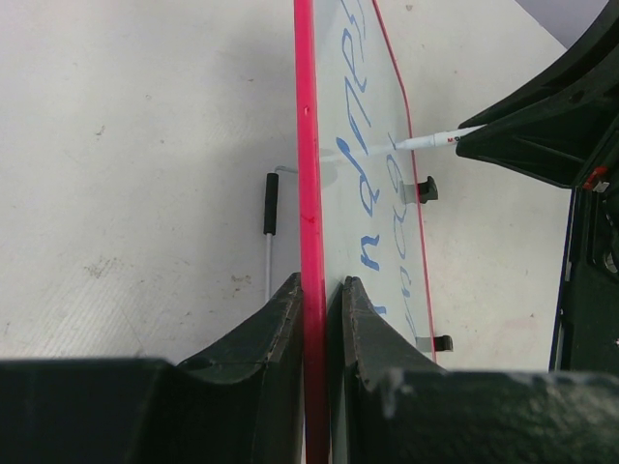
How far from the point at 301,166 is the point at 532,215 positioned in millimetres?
456

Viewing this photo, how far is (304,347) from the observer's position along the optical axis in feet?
0.378

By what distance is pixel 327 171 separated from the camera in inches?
5.68

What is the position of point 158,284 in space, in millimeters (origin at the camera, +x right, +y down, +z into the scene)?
(-108, 38, 308)

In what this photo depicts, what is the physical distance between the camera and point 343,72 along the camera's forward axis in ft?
0.619

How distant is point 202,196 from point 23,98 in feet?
0.449

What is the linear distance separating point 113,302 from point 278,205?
0.473ft

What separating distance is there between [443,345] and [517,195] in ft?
0.762

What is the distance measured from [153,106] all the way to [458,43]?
0.392 meters

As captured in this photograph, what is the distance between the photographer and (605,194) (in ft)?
1.793

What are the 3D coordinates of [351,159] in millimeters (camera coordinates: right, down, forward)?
(19, -31, 181)

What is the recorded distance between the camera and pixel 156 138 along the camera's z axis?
336 millimetres

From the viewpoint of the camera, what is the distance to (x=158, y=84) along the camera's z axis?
348mm

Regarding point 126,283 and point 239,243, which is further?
point 239,243

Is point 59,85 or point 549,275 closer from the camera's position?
point 59,85

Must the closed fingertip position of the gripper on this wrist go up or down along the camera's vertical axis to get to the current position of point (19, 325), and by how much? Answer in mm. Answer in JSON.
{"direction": "down", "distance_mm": 39}

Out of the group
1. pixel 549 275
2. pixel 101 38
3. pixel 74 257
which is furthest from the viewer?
pixel 549 275

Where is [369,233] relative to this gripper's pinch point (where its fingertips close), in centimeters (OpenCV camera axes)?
(2.3, -1.8, 4.8)

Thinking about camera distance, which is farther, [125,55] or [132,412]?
[125,55]

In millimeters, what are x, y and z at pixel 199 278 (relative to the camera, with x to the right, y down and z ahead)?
(-82, 35, 321)

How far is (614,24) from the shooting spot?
0.219 metres

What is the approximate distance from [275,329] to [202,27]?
14.13 inches

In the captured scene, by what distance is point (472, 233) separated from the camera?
1.463 feet

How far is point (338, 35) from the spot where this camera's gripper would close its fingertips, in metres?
0.116

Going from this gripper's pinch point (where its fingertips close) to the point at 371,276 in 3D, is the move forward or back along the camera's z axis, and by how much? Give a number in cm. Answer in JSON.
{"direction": "forward", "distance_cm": 3.9}

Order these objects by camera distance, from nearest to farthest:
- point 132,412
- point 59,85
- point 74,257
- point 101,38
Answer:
point 132,412 < point 74,257 < point 59,85 < point 101,38

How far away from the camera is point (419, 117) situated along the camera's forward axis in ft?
1.507
